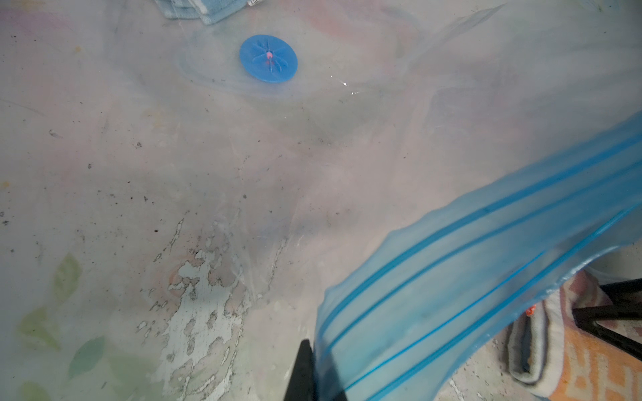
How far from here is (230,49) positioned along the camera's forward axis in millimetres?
211

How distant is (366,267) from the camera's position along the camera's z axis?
0.201m

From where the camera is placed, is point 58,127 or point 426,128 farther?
point 426,128

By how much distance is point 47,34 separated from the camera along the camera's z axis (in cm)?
18.1

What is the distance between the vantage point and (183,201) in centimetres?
18.0

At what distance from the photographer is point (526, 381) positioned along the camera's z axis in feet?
0.653

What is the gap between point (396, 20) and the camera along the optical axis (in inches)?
10.23

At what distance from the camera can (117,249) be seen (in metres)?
0.166

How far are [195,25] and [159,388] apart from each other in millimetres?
281

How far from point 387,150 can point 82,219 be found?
10.19 inches

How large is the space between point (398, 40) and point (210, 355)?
1.123 feet

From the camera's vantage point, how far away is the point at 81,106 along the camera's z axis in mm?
177

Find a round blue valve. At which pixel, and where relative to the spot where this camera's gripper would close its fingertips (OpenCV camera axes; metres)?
(268, 58), offset (-0.044, -0.191, 0.122)

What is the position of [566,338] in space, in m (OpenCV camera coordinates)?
(0.214, 0.097, 0.190)

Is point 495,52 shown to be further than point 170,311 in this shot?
Yes

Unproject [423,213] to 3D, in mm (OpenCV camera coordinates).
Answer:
(109, -1, 223)

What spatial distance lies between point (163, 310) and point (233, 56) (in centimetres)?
21.2

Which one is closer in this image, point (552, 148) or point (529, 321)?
point (529, 321)
